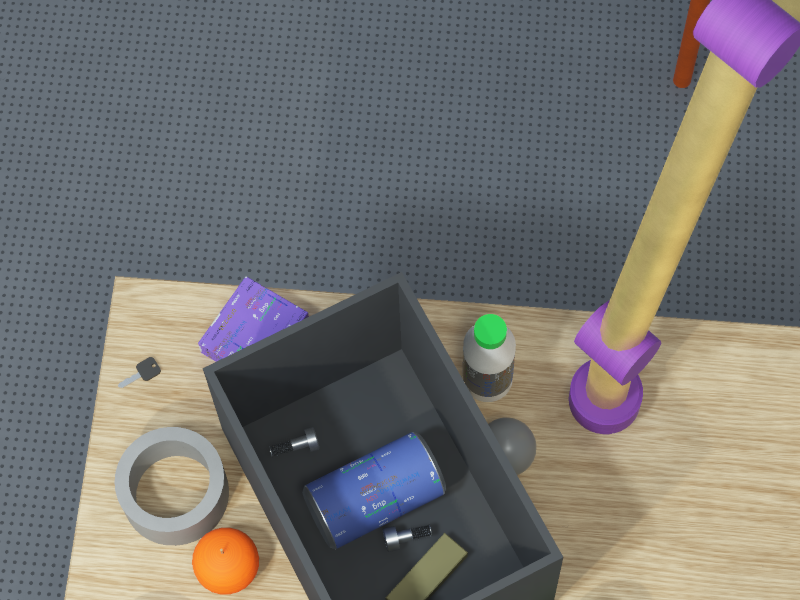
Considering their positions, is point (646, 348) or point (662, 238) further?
point (646, 348)

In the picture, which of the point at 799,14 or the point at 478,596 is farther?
the point at 478,596

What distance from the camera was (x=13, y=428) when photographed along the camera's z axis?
2.872 metres

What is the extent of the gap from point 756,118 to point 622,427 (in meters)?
1.285

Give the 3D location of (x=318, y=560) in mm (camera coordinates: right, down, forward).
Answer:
(-77, 246, 1840)

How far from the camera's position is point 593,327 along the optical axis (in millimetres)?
1734

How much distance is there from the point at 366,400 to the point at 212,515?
191mm

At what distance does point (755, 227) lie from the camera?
297.2cm

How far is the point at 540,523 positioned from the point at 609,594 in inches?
7.31

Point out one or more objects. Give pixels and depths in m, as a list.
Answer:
- key [143, 372]: 1.917 m

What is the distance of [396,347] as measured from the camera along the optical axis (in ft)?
6.265

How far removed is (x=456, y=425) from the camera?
1823mm

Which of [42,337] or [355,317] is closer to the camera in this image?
[355,317]

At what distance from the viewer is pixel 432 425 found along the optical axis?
189.0cm

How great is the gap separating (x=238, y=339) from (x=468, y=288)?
107.5 centimetres

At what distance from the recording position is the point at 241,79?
10.134 ft

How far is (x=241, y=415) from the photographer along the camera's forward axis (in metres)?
1.864

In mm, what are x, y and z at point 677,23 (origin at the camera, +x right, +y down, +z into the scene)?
(442, -441, 3112)
